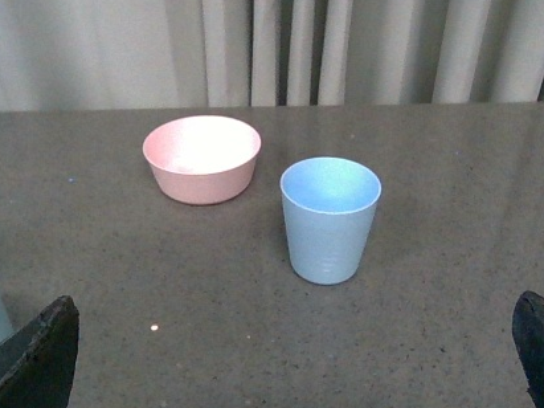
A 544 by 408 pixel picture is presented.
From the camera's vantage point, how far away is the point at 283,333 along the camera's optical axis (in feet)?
1.285

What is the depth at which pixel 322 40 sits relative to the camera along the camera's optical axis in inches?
26.43

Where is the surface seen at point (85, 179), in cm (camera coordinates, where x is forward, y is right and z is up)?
(56.5, -20.3, 2.7)

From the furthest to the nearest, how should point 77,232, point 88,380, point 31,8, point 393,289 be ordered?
point 31,8, point 77,232, point 393,289, point 88,380

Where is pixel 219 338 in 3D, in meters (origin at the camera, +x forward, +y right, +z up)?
(0.387, -0.039, -0.098)

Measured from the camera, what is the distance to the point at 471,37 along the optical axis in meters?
0.665

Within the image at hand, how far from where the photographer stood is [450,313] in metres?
0.410

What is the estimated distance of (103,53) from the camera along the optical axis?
666 millimetres

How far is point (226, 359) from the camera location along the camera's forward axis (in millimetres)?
372

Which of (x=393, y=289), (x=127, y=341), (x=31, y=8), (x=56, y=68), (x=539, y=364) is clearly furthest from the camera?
(x=56, y=68)

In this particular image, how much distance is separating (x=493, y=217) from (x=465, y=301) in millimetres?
126

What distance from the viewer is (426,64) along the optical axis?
71.6 centimetres

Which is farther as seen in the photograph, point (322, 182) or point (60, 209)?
point (60, 209)

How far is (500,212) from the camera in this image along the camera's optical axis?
520 millimetres

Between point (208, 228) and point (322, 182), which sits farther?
point (208, 228)

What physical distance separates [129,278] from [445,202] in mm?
314

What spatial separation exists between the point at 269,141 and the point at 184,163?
0.114 m

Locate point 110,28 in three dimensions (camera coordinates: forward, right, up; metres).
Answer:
(0.644, -0.202, 0.219)

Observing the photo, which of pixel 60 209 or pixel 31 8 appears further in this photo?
pixel 31 8

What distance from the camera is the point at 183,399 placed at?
34.5 cm

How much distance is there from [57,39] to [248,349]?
490 mm

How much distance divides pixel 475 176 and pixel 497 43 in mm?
229

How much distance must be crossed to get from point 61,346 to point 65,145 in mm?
586
